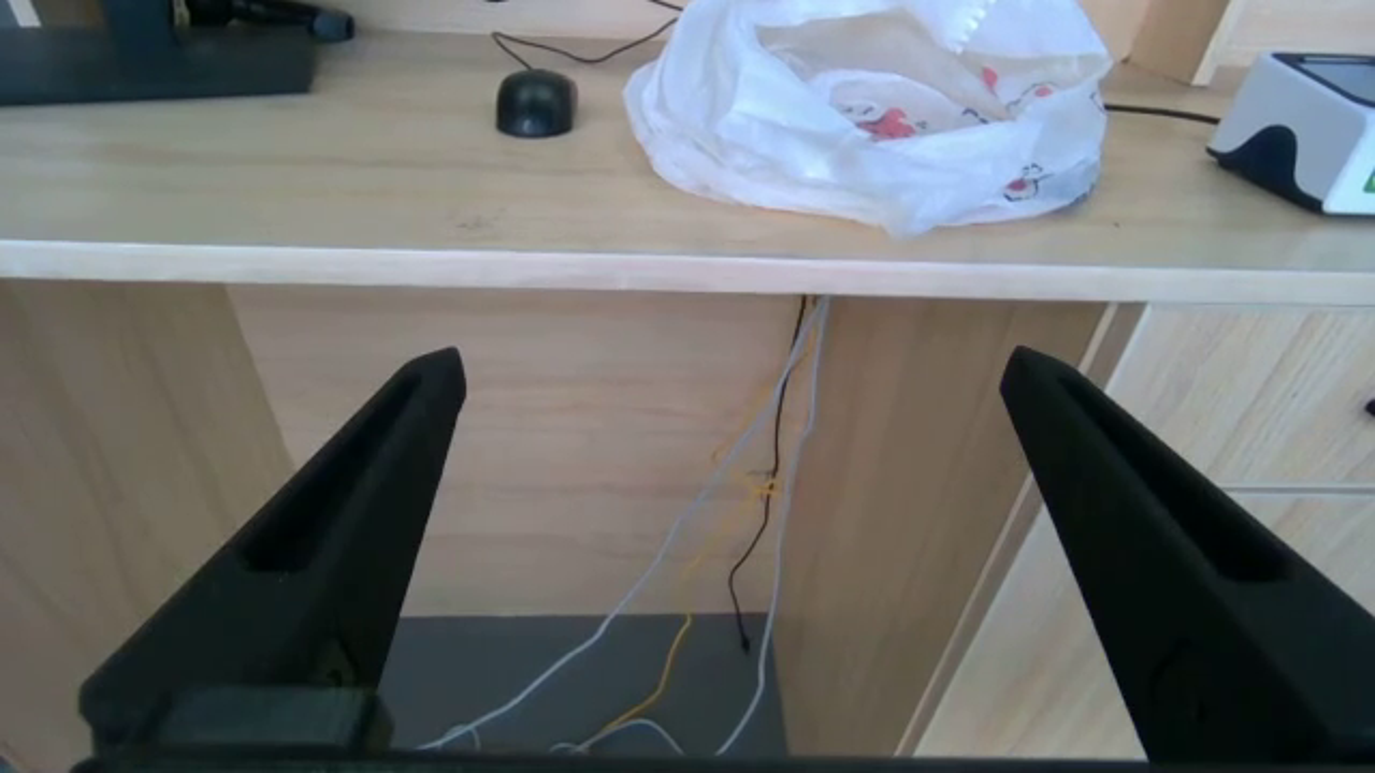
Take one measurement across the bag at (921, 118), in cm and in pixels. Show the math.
True size ≈ 27.5 cm
Edge pixels: (630, 118), (1105, 118)
Size in the image = 1105 − 630 = 475 px
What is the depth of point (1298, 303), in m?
0.356
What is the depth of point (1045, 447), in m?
0.117
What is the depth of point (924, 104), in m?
0.492
